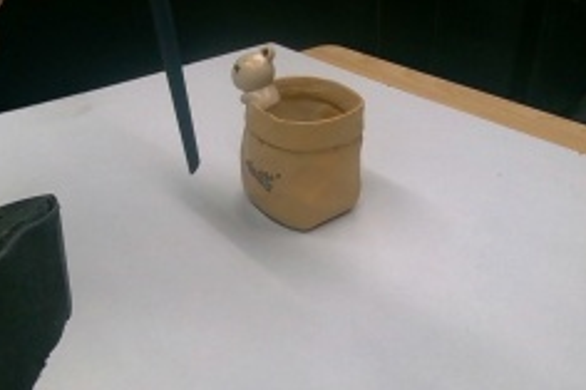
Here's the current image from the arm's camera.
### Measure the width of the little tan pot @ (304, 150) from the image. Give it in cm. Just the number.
7.6

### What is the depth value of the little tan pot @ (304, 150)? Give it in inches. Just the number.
12.5

